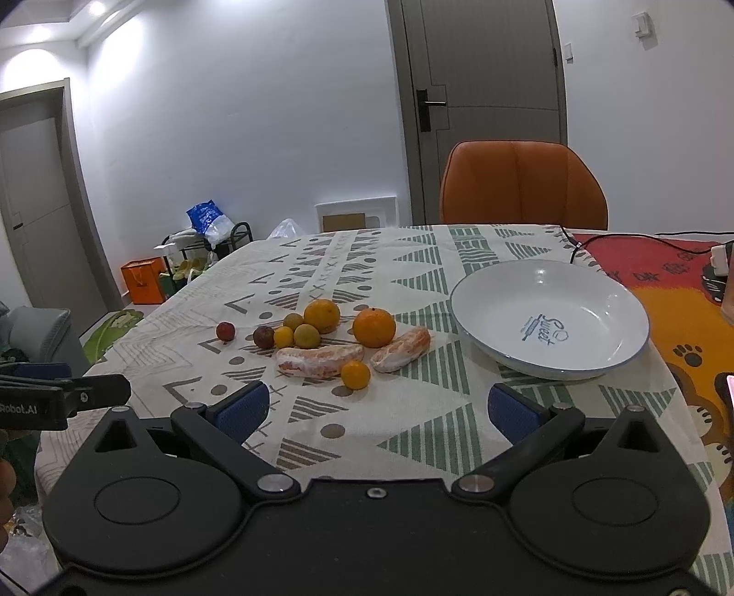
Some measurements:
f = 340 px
depth reading for point (x=404, y=179)	1.76 meters.
farther from viewpoint point (x=299, y=425) vs point (x=280, y=119)	Point (x=280, y=119).
point (x=222, y=396) vs point (x=250, y=124) closest	Point (x=222, y=396).
point (x=171, y=196) z distance from camera	1.98 meters.
